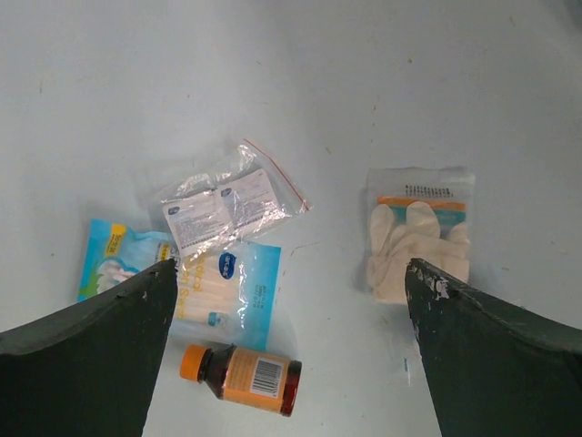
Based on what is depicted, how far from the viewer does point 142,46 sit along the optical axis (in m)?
0.387

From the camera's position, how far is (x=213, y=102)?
37.8 centimetres

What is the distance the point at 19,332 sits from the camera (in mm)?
81

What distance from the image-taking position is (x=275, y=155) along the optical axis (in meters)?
0.370

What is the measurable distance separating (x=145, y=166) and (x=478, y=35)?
13.47 inches

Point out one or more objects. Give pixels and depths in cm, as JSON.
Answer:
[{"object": "orange cap", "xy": [193, 362], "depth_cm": 32.6}]

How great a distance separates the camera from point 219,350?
0.336 meters

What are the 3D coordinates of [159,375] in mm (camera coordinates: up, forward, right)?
(-144, 359, -121)

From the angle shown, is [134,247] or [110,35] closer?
[134,247]

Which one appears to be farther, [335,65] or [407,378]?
[335,65]

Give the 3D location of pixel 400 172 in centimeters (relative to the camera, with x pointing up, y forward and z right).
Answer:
(4.3, 36.1, 10.1)

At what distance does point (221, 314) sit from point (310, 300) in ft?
0.268

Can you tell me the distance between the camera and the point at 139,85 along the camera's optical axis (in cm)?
38.4

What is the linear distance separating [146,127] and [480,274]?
0.342 m

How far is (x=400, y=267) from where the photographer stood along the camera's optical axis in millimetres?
349

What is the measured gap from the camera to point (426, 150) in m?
0.362

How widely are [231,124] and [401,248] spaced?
19.7cm

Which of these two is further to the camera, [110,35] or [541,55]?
[110,35]
